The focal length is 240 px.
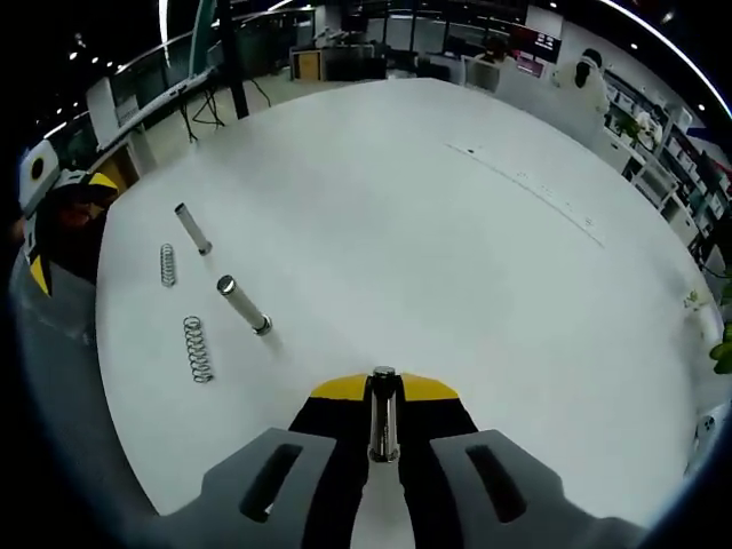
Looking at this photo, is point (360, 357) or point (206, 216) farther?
point (206, 216)

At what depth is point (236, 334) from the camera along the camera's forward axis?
15.7 cm

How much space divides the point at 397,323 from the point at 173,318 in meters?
0.196

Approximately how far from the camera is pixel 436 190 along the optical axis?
26.2cm

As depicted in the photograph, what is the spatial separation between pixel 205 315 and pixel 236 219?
0.114 meters

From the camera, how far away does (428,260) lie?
0.202 m

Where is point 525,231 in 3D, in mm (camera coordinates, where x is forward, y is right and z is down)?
(230, 167, -44)

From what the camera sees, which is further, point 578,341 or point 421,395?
point 578,341

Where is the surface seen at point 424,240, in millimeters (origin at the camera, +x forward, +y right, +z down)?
(214, 45, -28)

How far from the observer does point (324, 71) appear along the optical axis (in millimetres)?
3416

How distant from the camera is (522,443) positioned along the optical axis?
11.2cm

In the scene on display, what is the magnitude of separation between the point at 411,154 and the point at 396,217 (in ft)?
0.463

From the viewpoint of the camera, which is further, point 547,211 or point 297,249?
point 547,211

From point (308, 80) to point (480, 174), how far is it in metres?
5.193

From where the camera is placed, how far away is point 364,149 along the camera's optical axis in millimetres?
317

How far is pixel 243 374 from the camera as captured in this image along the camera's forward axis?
0.140 m

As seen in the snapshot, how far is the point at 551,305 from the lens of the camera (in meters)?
0.176

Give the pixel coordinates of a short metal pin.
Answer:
(383,418)
